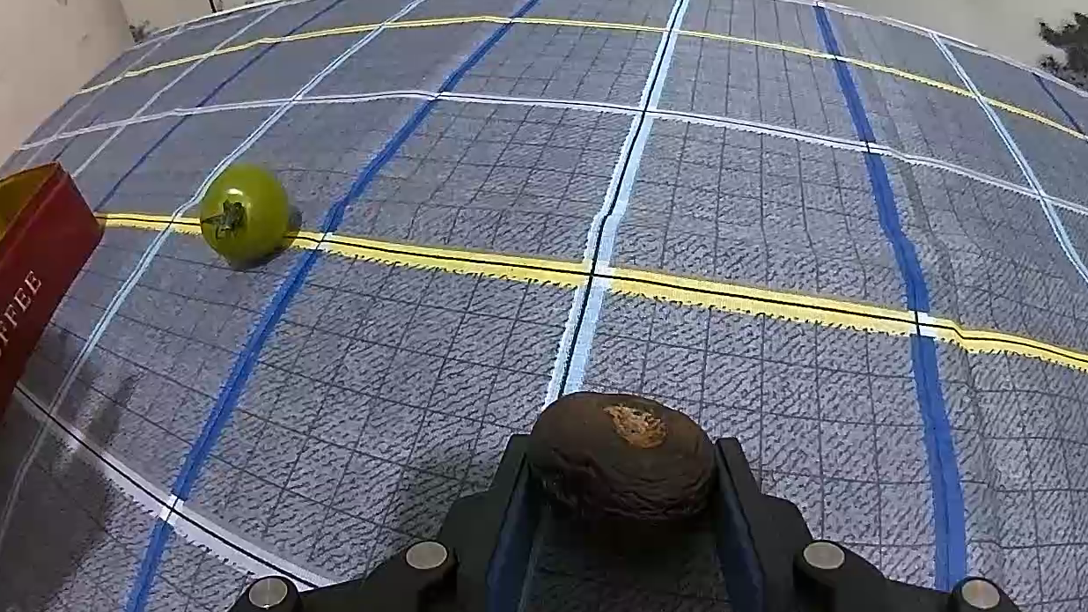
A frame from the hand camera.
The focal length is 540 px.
the brown fruit width, estimated ... 0.04 metres
range to the brown fruit ... 0.10 metres
